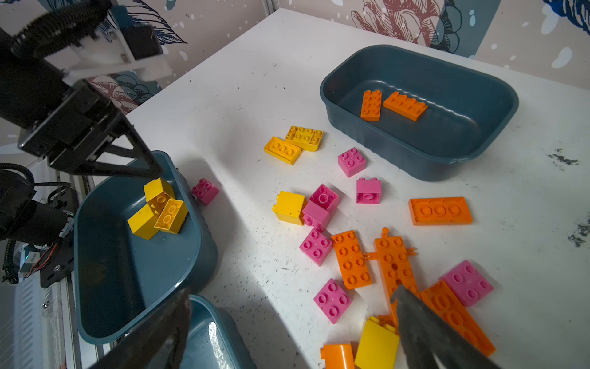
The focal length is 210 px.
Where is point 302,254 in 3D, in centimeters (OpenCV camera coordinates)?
(1.2, 9.5, 28.6)

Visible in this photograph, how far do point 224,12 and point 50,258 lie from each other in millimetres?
724

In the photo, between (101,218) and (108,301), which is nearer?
(108,301)

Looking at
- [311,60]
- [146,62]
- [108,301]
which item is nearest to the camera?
[146,62]

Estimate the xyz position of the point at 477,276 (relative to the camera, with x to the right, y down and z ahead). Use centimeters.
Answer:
(19.0, 9.3, 21.5)

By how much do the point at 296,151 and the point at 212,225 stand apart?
0.592ft

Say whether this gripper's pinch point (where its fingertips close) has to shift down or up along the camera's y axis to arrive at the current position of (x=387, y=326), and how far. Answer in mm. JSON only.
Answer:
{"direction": "down", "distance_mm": 86}

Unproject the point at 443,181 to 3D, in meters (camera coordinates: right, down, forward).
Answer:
(0.210, 0.001, 0.291)

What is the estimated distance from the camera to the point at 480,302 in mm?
219

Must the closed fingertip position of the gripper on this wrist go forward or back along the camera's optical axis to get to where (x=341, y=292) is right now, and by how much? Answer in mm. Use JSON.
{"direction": "forward", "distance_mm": 141}

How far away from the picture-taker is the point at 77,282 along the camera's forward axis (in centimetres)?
26.0

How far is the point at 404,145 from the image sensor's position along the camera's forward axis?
10.20 inches

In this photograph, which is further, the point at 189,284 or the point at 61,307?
the point at 61,307

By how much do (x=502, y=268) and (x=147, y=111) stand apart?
75.2 centimetres

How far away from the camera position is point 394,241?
24.7 cm

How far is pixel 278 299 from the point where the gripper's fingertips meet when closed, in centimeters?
19.3

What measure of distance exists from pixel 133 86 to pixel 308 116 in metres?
0.552

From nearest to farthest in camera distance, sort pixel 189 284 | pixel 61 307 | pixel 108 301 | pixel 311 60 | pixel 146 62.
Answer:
pixel 146 62 → pixel 189 284 → pixel 108 301 → pixel 61 307 → pixel 311 60

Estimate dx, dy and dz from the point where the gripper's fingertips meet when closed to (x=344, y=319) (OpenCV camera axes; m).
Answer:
(0.058, 0.099, 0.144)

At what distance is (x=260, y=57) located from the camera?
56.9 centimetres

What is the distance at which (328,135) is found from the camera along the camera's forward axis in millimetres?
381

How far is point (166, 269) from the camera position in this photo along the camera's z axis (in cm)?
31.4

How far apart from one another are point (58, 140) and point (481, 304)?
426mm

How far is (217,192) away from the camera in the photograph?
14.45 inches

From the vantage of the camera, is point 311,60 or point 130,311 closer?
point 130,311

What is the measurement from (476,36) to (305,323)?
54.2 centimetres

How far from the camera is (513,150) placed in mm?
292
